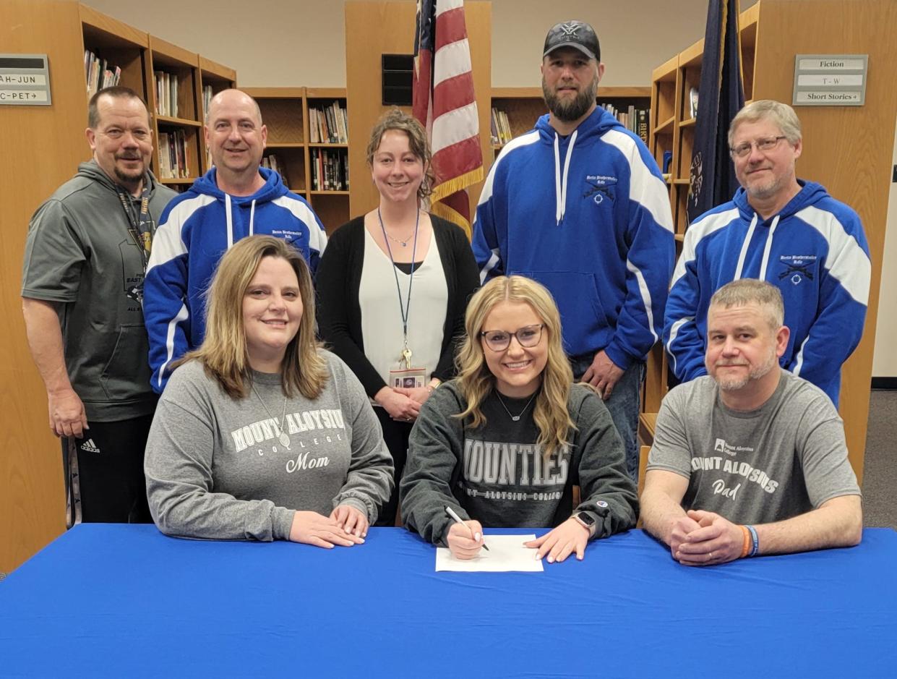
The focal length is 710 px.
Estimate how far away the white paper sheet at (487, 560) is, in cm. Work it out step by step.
Edge pixels: (435, 562), (542, 560)
Actual size: about 22.4 cm
Size in pixels = sqrt((542 - 435)^2 + (562 - 560)^2) = 107 px
Distance from the camera = focal length * actual size / size in pixels = 710 * 22.4 / 107 = 148.6 cm
